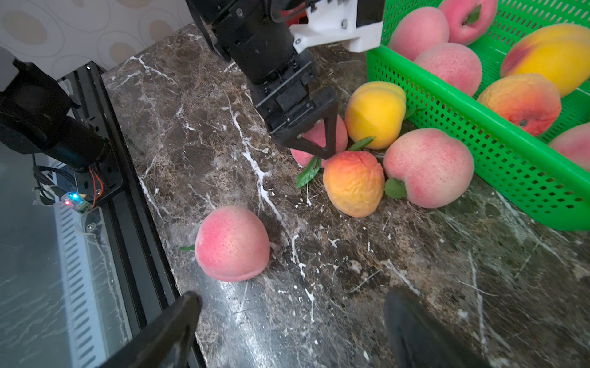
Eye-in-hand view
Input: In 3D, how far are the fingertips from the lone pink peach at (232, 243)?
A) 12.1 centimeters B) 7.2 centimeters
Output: A
